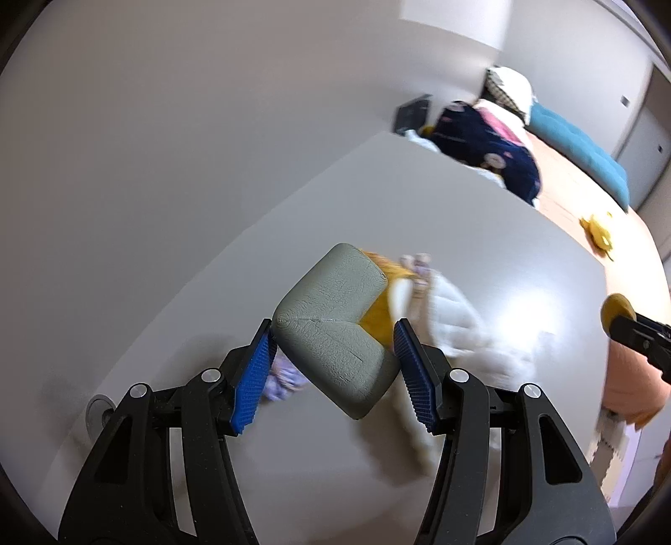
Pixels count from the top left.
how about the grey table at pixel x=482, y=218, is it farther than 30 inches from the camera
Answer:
no
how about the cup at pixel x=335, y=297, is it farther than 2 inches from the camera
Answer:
yes
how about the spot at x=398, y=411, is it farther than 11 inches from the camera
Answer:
no
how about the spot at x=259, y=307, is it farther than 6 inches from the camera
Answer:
yes
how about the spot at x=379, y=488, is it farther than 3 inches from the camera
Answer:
yes
